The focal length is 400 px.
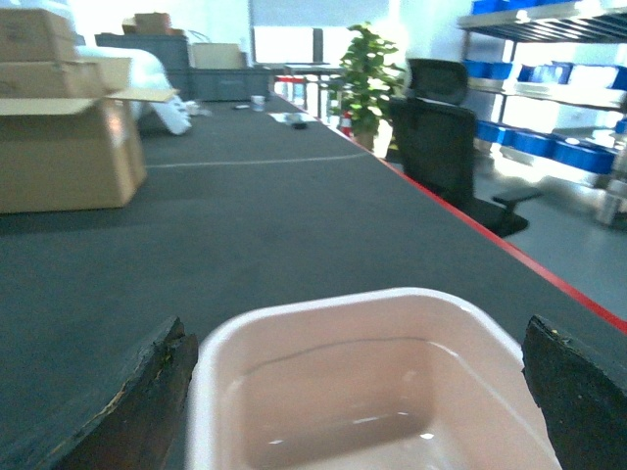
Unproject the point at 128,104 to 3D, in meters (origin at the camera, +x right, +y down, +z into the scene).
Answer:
(-0.503, -0.365, 1.025)

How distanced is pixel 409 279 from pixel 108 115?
28.77 inches

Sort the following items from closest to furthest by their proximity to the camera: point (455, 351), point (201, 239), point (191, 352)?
point (191, 352), point (455, 351), point (201, 239)

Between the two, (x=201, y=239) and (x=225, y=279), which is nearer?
(x=225, y=279)

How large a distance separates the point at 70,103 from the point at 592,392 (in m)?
0.958

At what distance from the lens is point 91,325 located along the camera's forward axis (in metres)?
0.548

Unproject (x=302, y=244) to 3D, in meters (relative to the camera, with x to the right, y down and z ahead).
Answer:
(-0.041, -0.001, 0.792)

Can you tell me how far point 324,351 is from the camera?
1.141 feet

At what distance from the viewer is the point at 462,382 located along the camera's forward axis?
34.2 centimetres

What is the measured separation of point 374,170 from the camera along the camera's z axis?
4.075ft

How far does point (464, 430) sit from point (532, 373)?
29.2 centimetres

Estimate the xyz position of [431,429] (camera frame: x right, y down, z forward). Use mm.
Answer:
(106, 181, 385)

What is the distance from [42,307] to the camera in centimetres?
58.2

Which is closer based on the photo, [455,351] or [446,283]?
[455,351]

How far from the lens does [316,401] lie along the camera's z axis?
0.366m

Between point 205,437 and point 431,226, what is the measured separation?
0.739 m

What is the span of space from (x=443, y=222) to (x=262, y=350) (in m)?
0.668

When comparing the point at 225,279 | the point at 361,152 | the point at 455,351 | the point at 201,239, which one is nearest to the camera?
the point at 455,351

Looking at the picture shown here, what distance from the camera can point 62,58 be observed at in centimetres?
84.3

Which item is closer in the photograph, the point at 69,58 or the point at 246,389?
the point at 246,389

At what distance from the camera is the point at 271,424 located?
355 mm

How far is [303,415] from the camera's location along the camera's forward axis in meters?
0.366

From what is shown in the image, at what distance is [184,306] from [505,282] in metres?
0.528
